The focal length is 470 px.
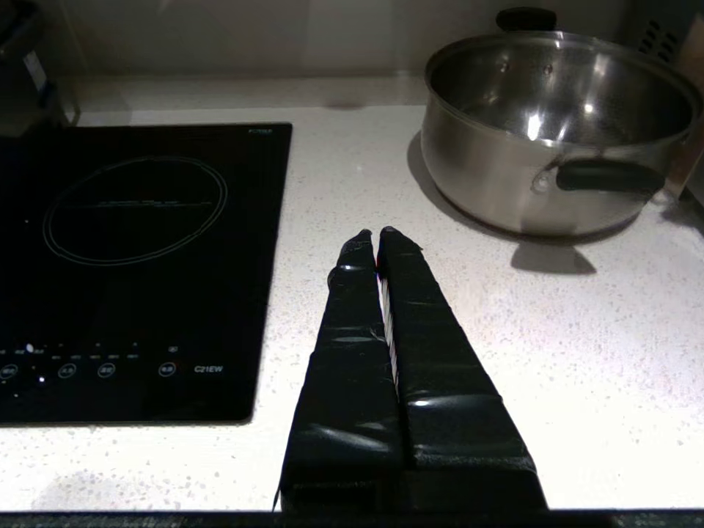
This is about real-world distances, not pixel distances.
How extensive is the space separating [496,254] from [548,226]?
5.3 centimetres

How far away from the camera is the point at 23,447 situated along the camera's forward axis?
314mm

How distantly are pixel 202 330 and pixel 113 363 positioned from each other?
0.229ft

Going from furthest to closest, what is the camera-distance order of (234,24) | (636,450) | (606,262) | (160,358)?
(234,24) → (606,262) → (160,358) → (636,450)

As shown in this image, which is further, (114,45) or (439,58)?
(114,45)

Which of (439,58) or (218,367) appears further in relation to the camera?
(439,58)

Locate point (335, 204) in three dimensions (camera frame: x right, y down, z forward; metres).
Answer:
(-0.017, -0.062, 0.505)

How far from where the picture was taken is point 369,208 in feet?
1.635

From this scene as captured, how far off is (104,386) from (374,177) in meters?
0.343

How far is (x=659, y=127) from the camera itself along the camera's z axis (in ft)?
1.527

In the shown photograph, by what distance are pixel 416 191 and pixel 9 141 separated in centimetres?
42.6

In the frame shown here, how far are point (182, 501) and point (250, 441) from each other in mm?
54

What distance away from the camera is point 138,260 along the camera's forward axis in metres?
0.439

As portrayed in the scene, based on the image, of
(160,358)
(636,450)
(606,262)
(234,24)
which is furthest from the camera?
(234,24)

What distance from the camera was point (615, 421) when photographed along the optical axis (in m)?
0.328

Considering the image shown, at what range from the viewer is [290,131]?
610 mm

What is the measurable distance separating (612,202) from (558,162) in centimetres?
7.0

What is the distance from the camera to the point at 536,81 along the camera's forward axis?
0.548 metres

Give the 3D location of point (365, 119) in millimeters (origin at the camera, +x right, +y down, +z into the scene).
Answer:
(19, -193, 636)

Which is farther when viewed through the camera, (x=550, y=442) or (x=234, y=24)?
(x=234, y=24)

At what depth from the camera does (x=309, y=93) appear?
654mm

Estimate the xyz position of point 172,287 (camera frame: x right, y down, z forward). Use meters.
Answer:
(-0.158, 0.021, 0.416)

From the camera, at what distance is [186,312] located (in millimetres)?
396
